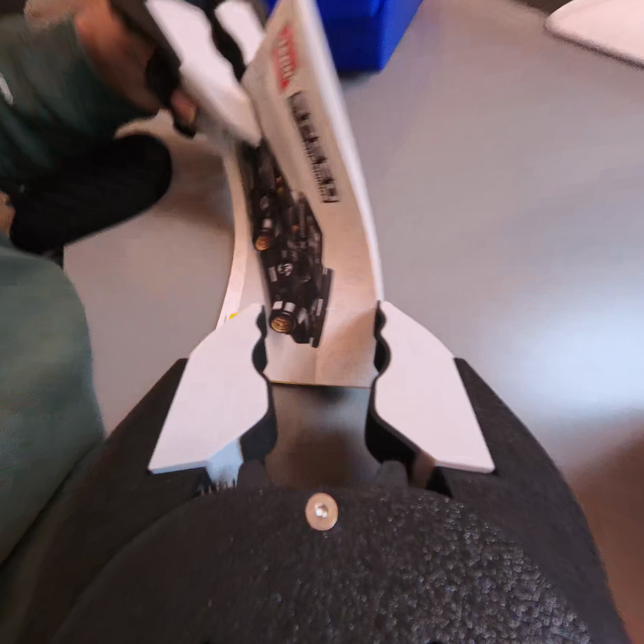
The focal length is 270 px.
Tell me how far into the scene the spot at column 616, row 498 sits, measured from the camera.
(A) 7 cm
(B) 23 cm
(C) 41 cm
(D) 13 cm
(D) 13 cm
What's the depth of the spot at column 556, row 156 in this frame?
(A) 48 cm
(B) 32 cm
(C) 21 cm
(D) 72 cm
(C) 21 cm
Estimate how far from the lens the spot at column 288, row 255 is.
(A) 19 cm
(B) 38 cm
(A) 19 cm
